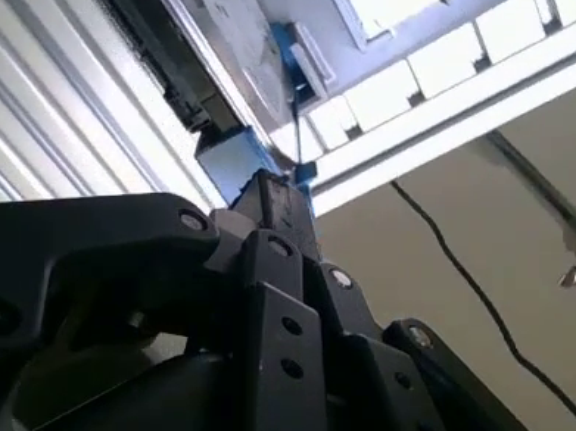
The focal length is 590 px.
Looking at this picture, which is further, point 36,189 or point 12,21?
point 36,189

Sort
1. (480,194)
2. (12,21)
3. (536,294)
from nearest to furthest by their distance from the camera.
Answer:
(12,21) < (480,194) < (536,294)

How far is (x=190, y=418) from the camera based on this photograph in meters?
0.08

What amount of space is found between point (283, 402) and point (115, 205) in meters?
0.05

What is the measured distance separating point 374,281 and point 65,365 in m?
1.36

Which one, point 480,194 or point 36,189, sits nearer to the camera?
point 36,189

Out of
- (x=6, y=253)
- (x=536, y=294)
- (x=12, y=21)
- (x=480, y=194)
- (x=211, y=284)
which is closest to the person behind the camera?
(x=6, y=253)

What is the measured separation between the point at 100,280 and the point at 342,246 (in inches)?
50.20

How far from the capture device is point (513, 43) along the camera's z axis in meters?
0.32

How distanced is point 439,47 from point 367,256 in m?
1.08

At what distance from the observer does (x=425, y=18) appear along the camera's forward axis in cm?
30.4

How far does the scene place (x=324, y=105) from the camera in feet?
1.10

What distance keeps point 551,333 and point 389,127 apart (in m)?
1.36

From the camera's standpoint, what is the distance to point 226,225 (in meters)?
0.13

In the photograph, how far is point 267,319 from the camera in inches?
3.58

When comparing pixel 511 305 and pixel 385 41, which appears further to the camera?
pixel 511 305

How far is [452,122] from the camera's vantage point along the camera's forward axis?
0.35m

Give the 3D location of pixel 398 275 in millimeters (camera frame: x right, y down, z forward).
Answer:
(262, 145, 1411)

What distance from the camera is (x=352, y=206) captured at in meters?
1.30

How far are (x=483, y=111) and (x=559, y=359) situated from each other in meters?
1.42

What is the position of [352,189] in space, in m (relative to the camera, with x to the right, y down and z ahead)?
(0.040, -0.016, 0.366)

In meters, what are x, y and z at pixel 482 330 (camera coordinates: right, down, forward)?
(0.497, 0.296, 1.519)

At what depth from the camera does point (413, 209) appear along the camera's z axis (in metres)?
1.31
